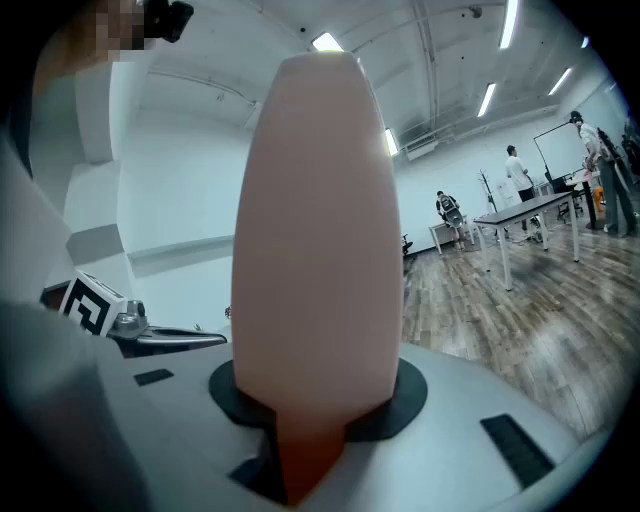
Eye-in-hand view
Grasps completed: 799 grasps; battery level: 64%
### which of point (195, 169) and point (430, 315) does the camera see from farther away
point (430, 315)

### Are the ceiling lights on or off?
The ceiling lights are on.

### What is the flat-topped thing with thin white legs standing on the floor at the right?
A table

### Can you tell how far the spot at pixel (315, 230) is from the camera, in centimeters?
approximately 5.2 cm

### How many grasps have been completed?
799 grasps

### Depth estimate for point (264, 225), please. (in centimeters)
approximately 5.2 cm

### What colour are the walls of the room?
The walls are white.

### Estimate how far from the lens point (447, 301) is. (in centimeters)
approximately 147.5 cm

